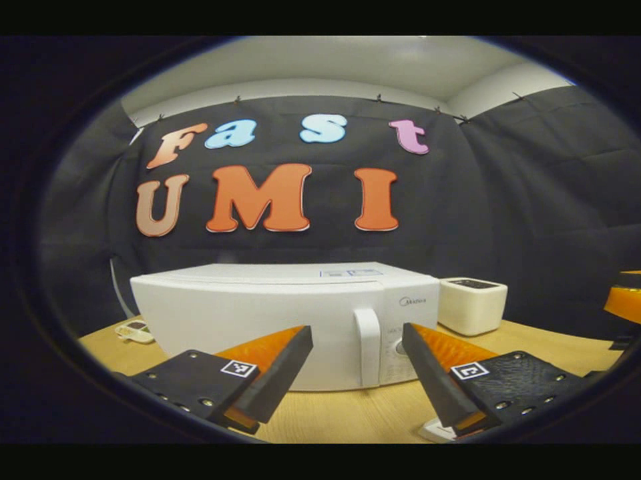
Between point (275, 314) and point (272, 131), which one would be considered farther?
point (272, 131)

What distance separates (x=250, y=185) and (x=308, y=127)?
37.1 cm

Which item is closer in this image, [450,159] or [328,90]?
[450,159]

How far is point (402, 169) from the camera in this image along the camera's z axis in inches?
27.40

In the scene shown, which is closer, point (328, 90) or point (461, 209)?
point (461, 209)

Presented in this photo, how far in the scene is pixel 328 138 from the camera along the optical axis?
2.641 feet

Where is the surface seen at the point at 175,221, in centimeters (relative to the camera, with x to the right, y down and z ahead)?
(-61.7, -9.0, 74.6)

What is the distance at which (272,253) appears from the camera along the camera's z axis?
786 mm

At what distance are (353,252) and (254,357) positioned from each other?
61.1cm

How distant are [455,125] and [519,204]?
0.481 m

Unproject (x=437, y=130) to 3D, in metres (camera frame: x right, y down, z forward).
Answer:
(0.473, -0.539, 0.691)

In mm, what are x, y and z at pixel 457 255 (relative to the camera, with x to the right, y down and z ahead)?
(422, 52, 565)

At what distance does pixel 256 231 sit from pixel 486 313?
762 mm

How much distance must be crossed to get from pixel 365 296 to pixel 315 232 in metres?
0.552

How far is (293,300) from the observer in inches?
9.01

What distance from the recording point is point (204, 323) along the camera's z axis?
0.748 feet

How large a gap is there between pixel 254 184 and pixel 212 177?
0.625 feet

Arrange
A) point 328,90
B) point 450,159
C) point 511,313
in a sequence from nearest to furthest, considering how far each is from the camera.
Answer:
point 511,313, point 450,159, point 328,90

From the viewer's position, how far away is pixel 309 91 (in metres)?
1.024

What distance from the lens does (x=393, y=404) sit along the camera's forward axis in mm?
188

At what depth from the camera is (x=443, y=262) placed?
57.7 cm

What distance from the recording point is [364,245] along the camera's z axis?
68.0 centimetres

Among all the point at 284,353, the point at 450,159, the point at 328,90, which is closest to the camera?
the point at 284,353
